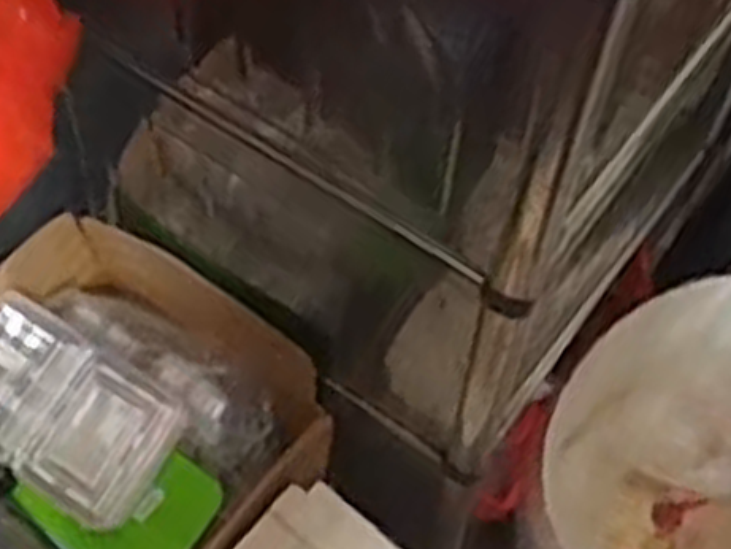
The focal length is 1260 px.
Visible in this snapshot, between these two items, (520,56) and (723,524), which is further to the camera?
(723,524)

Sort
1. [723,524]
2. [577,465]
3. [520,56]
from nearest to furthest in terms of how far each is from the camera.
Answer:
1. [520,56]
2. [723,524]
3. [577,465]

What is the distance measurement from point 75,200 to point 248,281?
0.167 metres

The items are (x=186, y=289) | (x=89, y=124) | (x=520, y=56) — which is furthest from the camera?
(x=186, y=289)

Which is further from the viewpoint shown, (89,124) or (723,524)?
(723,524)

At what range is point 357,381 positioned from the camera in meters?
1.015

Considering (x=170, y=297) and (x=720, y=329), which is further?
(x=720, y=329)

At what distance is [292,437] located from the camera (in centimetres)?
109.5

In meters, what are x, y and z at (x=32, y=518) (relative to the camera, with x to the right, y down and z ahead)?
(-0.265, 0.194, 0.996)

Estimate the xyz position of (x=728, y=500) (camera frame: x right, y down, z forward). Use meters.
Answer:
(0.353, 0.220, 1.280)

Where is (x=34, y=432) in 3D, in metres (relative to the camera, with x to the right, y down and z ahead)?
(-0.257, 0.123, 0.968)

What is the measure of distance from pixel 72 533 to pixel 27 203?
267 millimetres

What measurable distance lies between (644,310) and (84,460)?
60.7 centimetres

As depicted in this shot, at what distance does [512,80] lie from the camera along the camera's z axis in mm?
684

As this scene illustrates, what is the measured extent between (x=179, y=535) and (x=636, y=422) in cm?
59.8

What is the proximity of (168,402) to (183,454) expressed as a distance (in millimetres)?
43

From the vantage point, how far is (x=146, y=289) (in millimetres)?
1083

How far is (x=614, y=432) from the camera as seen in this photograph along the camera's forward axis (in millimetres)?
1431

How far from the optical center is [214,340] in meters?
1.068

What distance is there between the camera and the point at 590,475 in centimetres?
147.5

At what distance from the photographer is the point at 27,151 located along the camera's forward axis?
74.3 cm

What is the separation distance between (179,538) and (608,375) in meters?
0.558

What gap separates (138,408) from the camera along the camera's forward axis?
0.982 metres
